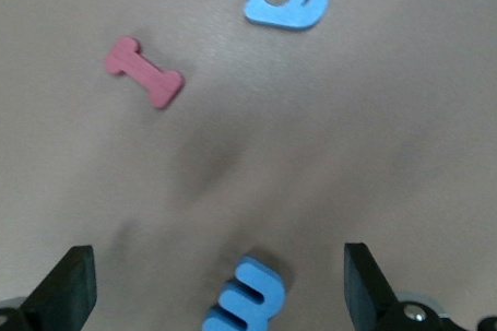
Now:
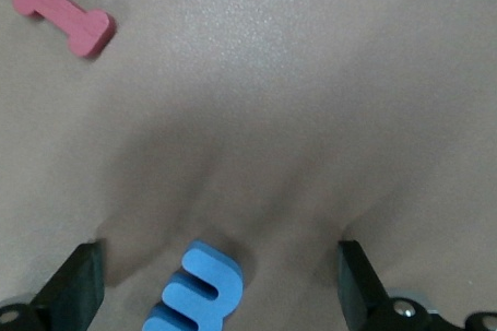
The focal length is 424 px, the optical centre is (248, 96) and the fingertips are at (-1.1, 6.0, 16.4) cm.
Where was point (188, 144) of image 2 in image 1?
[239, 177]
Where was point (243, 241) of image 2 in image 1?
[283, 257]
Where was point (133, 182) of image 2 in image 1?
[195, 208]
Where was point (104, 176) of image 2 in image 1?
[171, 202]
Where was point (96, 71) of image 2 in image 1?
[167, 118]
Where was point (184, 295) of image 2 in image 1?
[236, 300]
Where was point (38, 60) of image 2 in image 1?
[120, 108]
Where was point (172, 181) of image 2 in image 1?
[226, 207]
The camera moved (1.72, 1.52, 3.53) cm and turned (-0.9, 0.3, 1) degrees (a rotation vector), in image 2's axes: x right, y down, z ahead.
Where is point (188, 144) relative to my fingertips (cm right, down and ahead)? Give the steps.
In image 1: (239, 177)
Lens distortion: small
With the camera's turn undone = (239, 177) rotated by (0.9, -0.3, -1) degrees = (238, 170)
Parallax in x = 238 − 188 = 50 px
Pixels from centre = 238 − 248 = -10 px
Depth = (focal length × move right − pixels from centre × move ahead) / parallax = (424 × 1.72 − (-10) × 3.53) / 50 = (729.28 − (-35.3)) / 50 = 764.58 / 50 = 15.3 cm
Right of the camera = (x − centre x) × depth / focal length = (188 − 248) × 15.3 / 424 = -2.2 cm
Down from the camera = (y − centre y) × depth / focal length = (144 − 96) × 15.3 / 424 = 1.7 cm
From the fingertips = (right, down, depth) − fingertips = (-2.2, 1.7, 15.3) − (-1.1, 6.0, 16.4) = (-1.1, -4.3, -1.1) cm
Would closing now pinch that exact spot? no
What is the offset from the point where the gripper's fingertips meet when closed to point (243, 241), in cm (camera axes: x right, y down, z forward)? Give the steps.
In image 1: (283, 257)
Lens distortion: small
With the camera's turn undone = (283, 257) rotated by (0.9, -0.3, -1) degrees = (283, 249)
Parallax in x = 283 − 243 = 40 px
Pixels from centre = 283 − 248 = 35 px
Depth = (focal length × move right − pixels from centre × move ahead) / parallax = (424 × 1.72 − 35 × 3.53) / 40 = (729.28 − 123.55) / 40 = 605.73 / 40 = 15.1 cm
Right of the camera = (x − centre x) × depth / focal length = (243 − 248) × 15.1 / 424 = -0.2 cm
Down from the camera = (y − centre y) × depth / focal length = (241 − 96) × 15.1 / 424 = 5.2 cm
From the fingertips = (right, down, depth) − fingertips = (-0.2, 5.2, 15.1) − (-1.1, 6.0, 16.4) = (0.9, -0.8, -1.3) cm
Would closing now pinch that exact spot? yes
